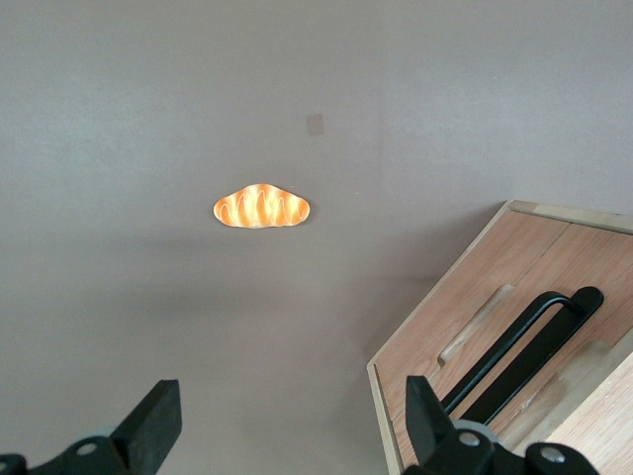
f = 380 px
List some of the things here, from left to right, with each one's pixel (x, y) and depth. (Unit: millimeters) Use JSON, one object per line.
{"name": "orange croissant toy", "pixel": [254, 206], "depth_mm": 545}
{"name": "wooden box", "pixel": [582, 400], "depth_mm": 272}

